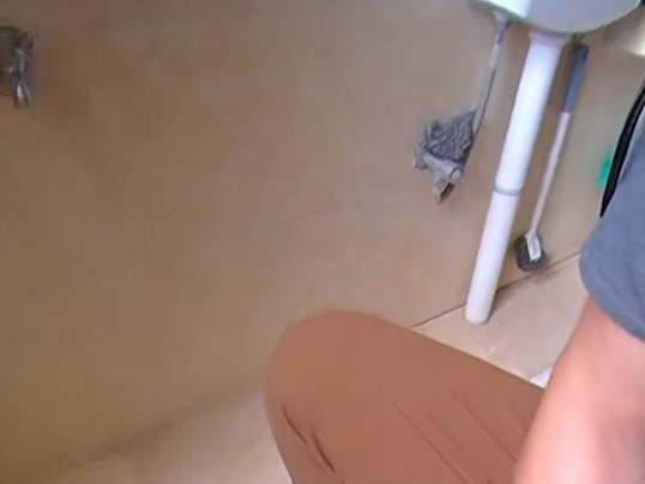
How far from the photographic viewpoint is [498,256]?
49.71 inches

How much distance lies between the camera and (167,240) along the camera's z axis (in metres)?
0.914

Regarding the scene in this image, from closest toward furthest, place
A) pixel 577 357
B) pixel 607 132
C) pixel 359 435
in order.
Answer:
pixel 577 357
pixel 359 435
pixel 607 132

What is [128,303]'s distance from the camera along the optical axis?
0.950 meters

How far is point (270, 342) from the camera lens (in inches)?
44.65

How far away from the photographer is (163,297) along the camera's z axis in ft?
3.216

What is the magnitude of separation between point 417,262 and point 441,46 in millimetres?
385

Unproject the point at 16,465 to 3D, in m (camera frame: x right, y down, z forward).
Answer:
(-0.396, 0.289, 0.866)

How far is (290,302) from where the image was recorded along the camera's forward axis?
1.139 metres

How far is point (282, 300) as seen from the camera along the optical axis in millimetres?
1117

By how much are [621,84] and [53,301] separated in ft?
3.783

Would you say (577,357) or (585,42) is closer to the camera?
(577,357)

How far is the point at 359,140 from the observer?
1.027 m

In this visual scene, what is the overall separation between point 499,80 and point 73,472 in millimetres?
859

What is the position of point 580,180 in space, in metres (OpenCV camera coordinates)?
(0.550, -0.131, 1.426)

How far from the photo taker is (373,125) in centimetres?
103.2

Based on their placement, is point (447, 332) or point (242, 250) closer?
point (242, 250)

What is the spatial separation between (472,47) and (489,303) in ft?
1.614

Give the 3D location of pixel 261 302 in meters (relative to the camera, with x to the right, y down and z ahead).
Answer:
(-0.099, 0.099, 1.095)

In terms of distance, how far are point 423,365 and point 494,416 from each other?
0.060m

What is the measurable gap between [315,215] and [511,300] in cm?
58.6

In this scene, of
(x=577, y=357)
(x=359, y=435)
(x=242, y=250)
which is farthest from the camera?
(x=242, y=250)

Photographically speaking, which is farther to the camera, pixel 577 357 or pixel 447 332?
pixel 447 332
